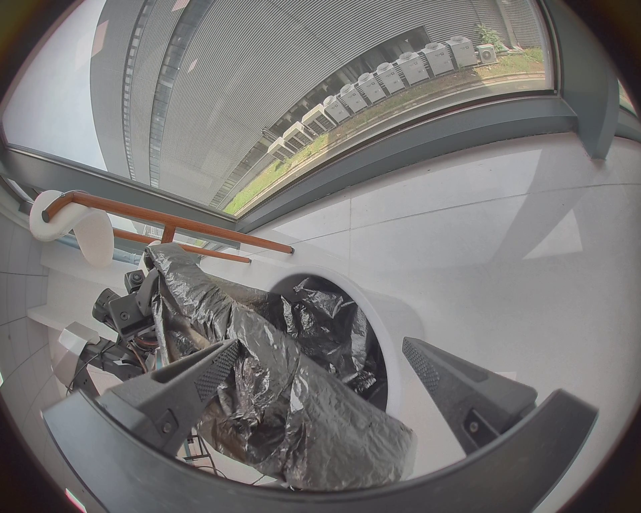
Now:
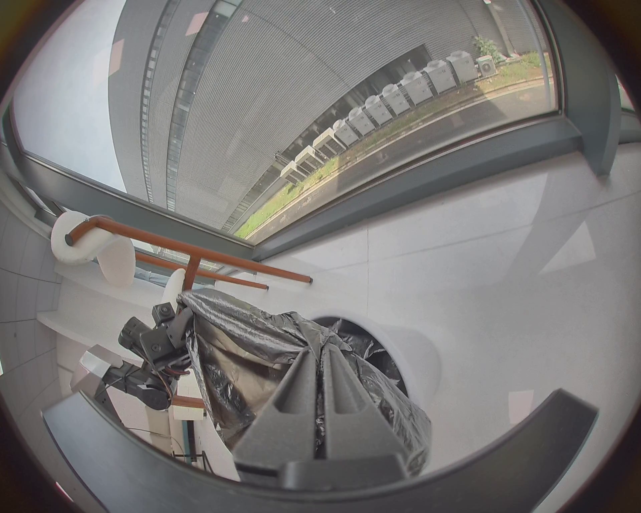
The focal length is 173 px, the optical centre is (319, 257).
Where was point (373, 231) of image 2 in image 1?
[356, 198]
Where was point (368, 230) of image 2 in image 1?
[351, 197]
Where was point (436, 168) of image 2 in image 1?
[423, 134]
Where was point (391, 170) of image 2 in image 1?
[377, 136]
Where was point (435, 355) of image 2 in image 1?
[418, 325]
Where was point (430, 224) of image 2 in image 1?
[415, 190]
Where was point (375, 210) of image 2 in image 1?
[358, 176]
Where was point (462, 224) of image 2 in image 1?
[449, 191]
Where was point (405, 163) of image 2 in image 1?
[392, 129]
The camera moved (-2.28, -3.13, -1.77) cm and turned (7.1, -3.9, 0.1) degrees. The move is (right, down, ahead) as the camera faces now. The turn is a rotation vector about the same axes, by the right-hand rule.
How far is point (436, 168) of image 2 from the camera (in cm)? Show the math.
Same point in image 1: (423, 134)
Lens distortion: too large to triangulate
Depth by eye ≈ 34.9 cm
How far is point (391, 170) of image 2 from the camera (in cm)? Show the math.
Same point in image 1: (377, 136)
Lens distortion: too large to triangulate
Depth by eye ≈ 45.3 cm
